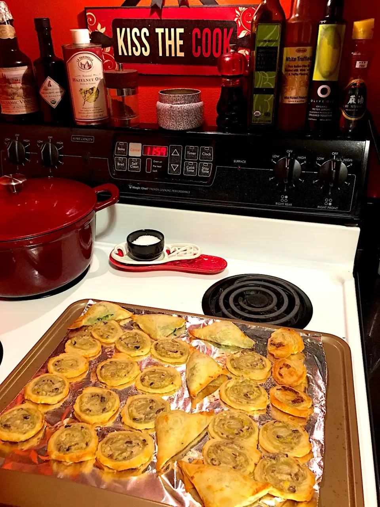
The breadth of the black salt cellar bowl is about 73mm.
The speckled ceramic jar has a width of 90mm.
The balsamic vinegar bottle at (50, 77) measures 60mm across.
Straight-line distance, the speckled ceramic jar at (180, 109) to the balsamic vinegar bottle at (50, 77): 292mm.
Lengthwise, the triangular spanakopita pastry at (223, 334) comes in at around 108mm.
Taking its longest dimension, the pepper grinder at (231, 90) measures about 166mm.
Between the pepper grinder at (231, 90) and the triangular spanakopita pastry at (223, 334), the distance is 479mm.
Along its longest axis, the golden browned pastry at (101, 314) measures 112mm.
